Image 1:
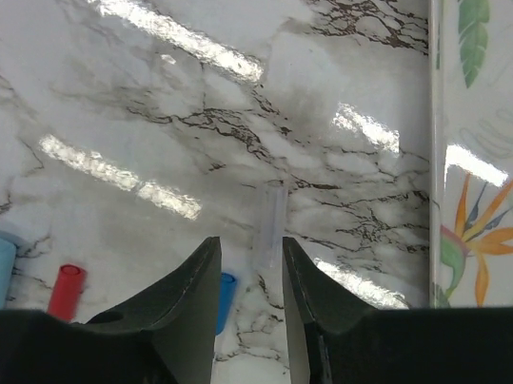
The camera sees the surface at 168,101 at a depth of 17.1 cm.
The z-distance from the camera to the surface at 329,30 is 16.1 cm.
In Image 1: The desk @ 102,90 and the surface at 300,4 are 9.6 cm apart.
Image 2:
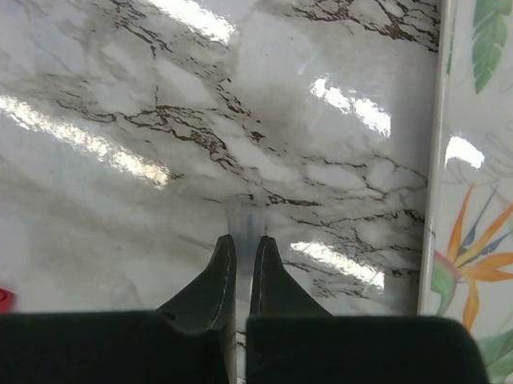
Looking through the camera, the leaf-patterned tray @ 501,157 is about 14.1 cm away.
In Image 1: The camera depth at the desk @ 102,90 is 17.1 cm.
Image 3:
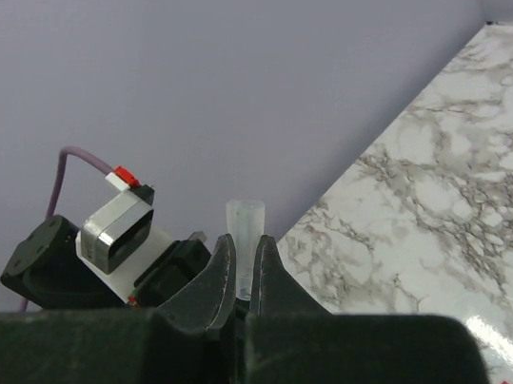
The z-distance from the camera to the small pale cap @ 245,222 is 14.6 cm.
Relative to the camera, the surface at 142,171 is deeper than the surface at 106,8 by 11.4 cm.
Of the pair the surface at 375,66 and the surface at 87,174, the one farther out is the surface at 375,66.
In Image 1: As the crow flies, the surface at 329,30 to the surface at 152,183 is 10.6 cm.
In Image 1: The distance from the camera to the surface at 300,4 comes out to 15.9 cm.
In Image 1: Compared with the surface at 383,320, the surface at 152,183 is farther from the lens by 14.6 cm.
